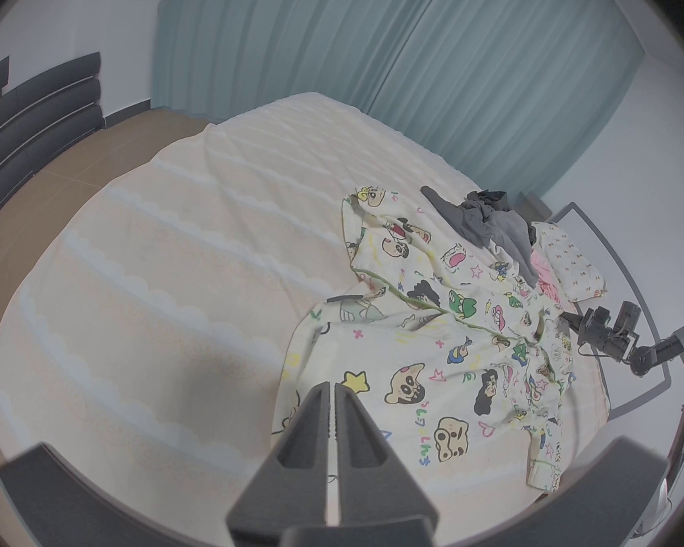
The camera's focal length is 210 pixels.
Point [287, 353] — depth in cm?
14.7
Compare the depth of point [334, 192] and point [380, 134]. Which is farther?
point [380, 134]
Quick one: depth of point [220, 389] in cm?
11.2
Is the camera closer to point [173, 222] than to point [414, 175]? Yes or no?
Yes.
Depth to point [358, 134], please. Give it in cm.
59.3
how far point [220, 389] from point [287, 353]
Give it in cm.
5.5
